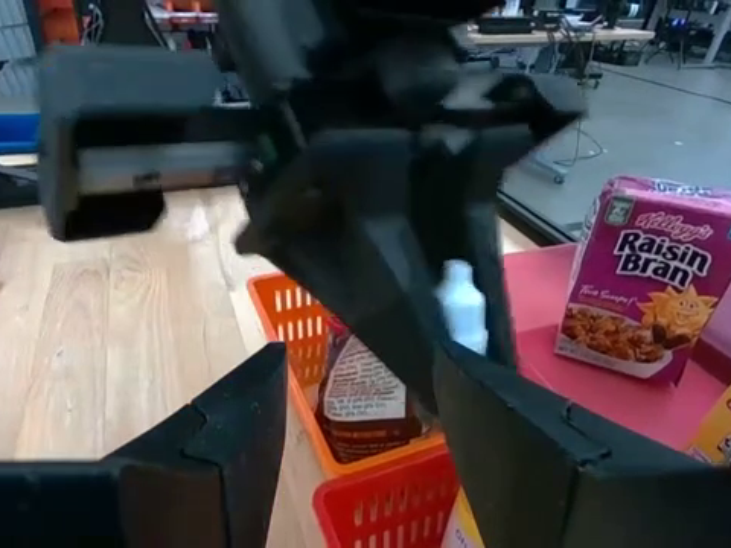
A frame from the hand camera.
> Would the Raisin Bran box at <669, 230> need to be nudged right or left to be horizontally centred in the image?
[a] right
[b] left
b
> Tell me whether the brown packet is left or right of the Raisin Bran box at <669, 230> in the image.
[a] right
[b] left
b
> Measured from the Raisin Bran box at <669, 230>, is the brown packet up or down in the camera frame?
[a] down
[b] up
a
